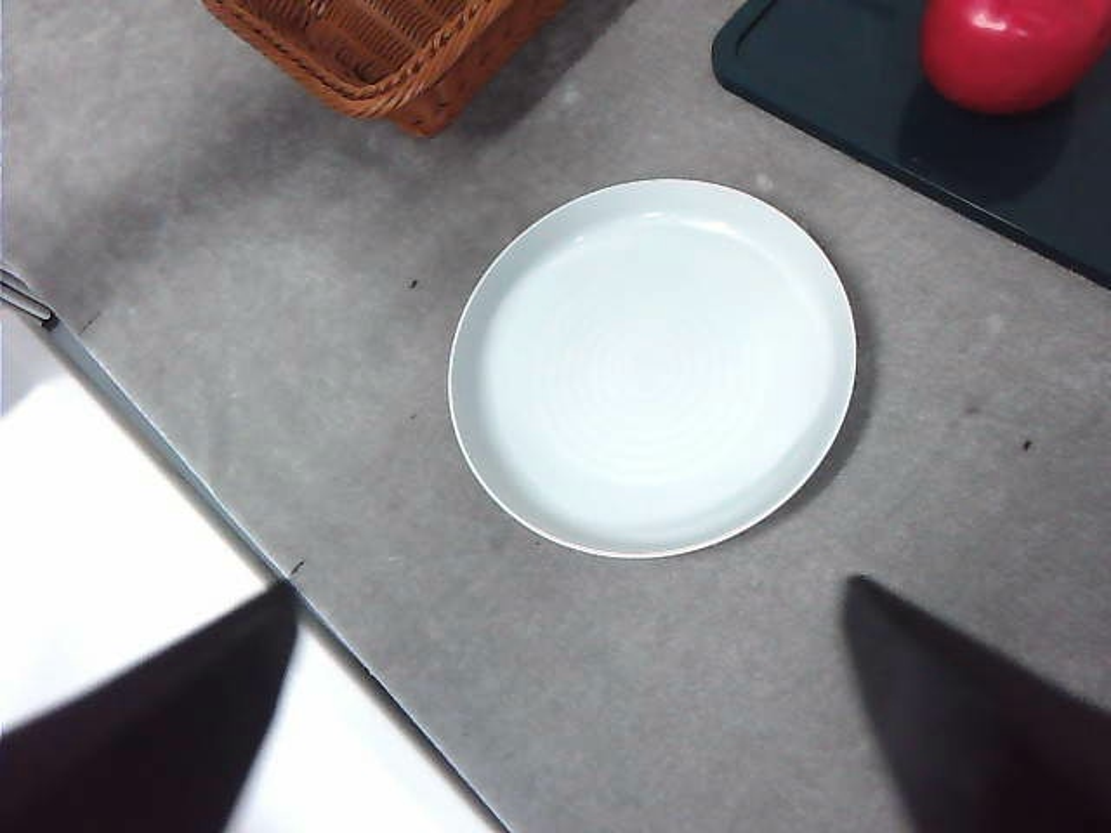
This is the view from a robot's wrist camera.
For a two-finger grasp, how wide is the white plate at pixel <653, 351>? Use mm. Roughly 184 millimetres
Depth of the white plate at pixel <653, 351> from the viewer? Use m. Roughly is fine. Roughly 0.37 metres
